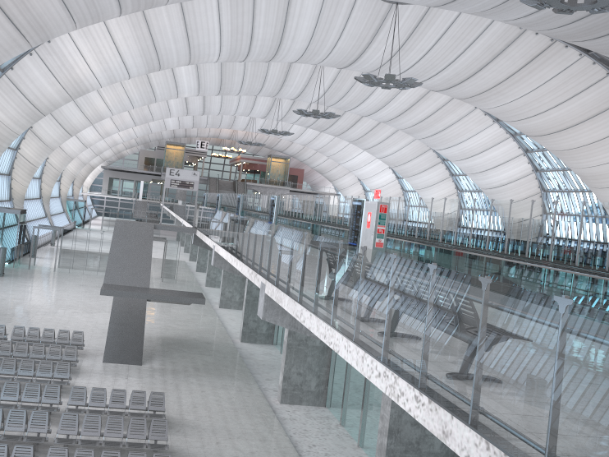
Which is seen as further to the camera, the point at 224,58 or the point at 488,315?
the point at 224,58

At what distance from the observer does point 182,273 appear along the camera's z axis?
59.9m

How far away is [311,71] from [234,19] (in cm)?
2017

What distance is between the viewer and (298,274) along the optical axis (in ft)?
36.6

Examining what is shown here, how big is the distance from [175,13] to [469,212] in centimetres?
2816

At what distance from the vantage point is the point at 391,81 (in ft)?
137

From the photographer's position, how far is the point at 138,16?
1641 inches

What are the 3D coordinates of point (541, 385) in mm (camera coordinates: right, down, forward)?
(1402, 931, 4471)

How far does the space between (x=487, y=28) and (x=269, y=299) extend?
36.3 m

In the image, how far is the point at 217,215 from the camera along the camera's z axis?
78.6 ft

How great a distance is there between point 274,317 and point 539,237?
21.2 ft

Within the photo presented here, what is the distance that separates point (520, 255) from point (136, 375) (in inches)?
559

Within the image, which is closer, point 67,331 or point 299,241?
point 299,241

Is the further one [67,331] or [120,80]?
[120,80]

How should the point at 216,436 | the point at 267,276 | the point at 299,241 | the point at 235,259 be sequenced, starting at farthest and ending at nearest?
1. the point at 216,436
2. the point at 235,259
3. the point at 267,276
4. the point at 299,241

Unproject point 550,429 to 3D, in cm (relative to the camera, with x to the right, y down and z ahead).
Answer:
(141, 115, 434)

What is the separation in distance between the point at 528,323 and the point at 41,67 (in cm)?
4263

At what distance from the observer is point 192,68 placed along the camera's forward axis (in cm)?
6154

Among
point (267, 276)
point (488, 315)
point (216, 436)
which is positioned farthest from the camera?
point (216, 436)

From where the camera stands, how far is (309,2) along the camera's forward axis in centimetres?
4316

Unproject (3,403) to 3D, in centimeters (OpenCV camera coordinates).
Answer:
(-791, 461, 1890)

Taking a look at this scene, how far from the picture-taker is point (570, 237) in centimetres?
1533

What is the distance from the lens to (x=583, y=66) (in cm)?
4710
